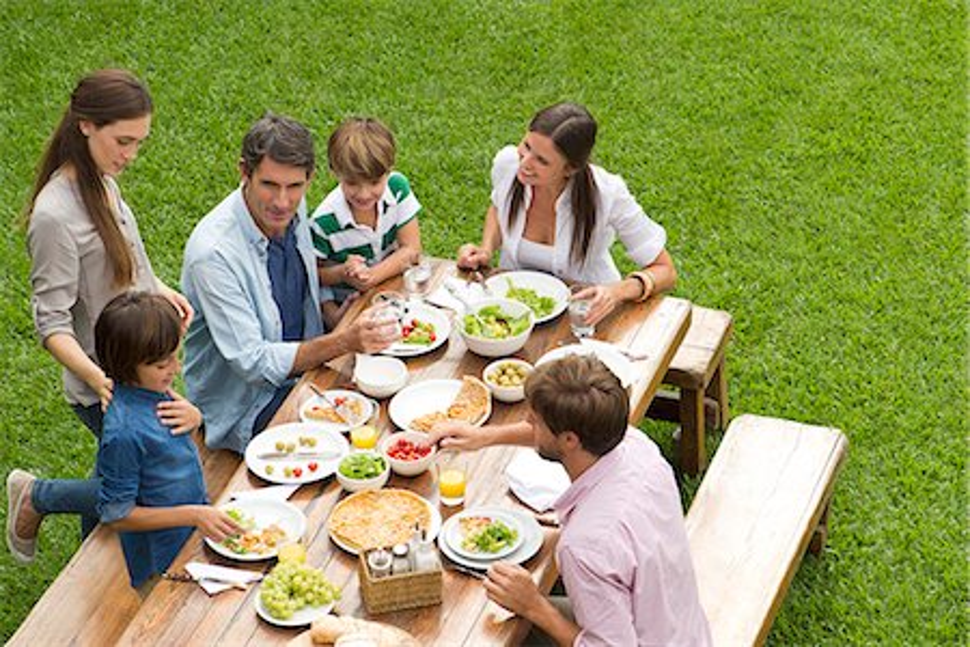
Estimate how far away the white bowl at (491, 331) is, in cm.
565.2
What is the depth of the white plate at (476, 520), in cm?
479.7
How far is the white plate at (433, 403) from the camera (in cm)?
544.1
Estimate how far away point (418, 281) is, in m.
5.969
